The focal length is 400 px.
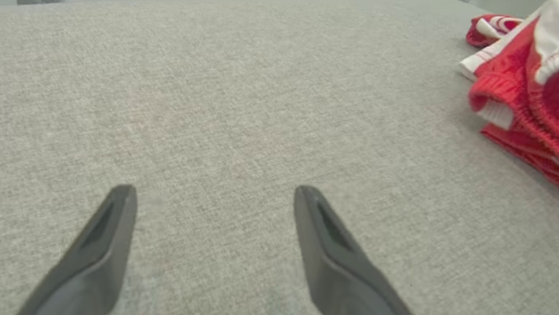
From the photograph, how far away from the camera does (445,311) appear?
13.5 cm

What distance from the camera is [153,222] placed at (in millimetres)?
118

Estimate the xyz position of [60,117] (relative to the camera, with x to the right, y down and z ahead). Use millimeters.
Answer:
(-83, -16, 140)

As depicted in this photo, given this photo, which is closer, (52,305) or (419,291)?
(52,305)

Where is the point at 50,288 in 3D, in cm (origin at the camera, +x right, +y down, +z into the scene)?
(-4.2, 2.4, 6.6)

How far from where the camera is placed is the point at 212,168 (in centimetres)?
14.6

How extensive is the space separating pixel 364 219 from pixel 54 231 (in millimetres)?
107

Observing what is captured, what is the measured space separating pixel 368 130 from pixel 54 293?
16.3 centimetres

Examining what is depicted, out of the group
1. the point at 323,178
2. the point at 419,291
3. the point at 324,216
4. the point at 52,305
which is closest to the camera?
the point at 52,305

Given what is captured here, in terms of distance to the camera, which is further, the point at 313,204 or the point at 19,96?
the point at 19,96

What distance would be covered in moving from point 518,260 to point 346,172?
0.071 meters

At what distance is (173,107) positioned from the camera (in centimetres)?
16.6

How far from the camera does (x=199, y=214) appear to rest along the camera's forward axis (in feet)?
0.420

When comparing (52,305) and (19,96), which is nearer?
(52,305)

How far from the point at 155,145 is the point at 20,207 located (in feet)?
0.173

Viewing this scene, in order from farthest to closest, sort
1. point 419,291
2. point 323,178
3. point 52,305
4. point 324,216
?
point 323,178 → point 419,291 → point 324,216 → point 52,305

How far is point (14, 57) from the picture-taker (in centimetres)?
15.9

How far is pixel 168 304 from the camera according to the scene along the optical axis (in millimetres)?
101

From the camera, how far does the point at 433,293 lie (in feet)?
0.455

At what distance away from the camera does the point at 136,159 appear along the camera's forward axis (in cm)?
13.5

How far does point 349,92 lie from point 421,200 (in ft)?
0.250

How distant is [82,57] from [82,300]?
5.51 inches

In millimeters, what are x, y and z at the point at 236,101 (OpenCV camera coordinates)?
(-20, -26, 185)
